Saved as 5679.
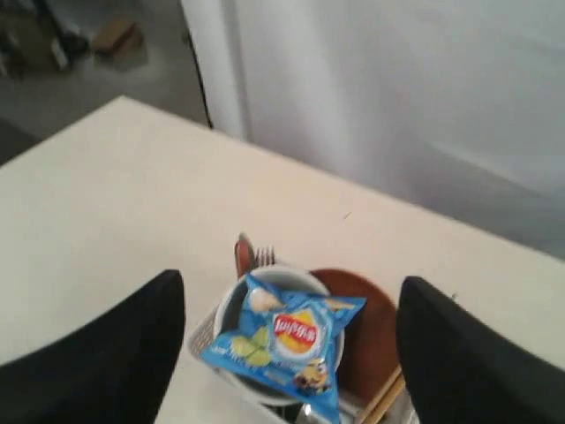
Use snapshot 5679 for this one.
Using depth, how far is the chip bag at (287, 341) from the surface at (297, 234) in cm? 25.2
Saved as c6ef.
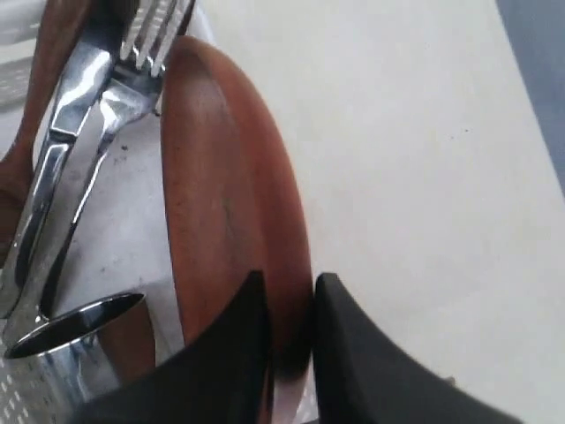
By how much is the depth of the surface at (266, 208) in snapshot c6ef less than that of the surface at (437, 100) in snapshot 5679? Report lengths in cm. 63.6
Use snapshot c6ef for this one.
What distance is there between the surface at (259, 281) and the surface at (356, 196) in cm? 19.7
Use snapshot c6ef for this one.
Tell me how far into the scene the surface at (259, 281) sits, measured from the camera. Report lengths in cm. 10.8
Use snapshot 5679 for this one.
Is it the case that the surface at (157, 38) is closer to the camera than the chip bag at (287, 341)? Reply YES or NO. NO
